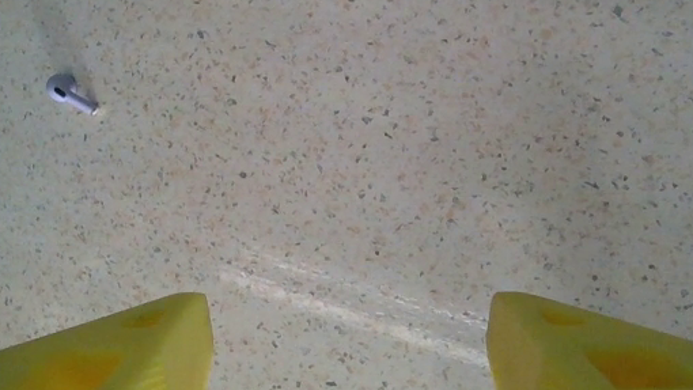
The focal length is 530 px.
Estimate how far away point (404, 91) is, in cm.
23.5
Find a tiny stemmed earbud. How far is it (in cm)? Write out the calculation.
Position in the image: (61, 87)
Edges: (51, 77), (88, 113)
Size in the image = sqrt((88 - 51)^2 + (113 - 77)^2) = 52 px
Physical size: about 2.9 cm
Distance from the camera = focal length * physical size / size in the image = 530 * 2.9 / 52 = 29.6 cm
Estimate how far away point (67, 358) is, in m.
0.071
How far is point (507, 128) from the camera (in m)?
0.221
